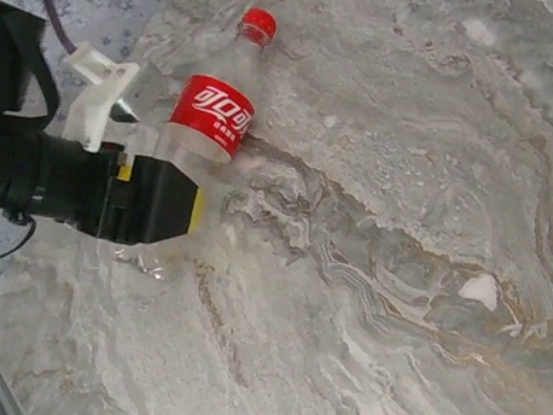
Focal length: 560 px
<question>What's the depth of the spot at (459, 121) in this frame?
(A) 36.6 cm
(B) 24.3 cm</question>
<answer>(A)</answer>
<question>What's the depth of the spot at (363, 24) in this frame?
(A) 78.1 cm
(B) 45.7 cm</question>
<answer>(B)</answer>
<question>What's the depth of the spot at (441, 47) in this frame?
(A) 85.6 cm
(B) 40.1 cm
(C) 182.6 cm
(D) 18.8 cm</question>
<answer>(B)</answer>
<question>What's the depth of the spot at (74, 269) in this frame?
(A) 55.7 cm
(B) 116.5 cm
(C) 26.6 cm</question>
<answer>(A)</answer>
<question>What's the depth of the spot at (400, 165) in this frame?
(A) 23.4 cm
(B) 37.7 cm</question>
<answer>(B)</answer>
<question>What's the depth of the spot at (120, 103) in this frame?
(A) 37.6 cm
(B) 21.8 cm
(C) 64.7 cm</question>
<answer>(A)</answer>
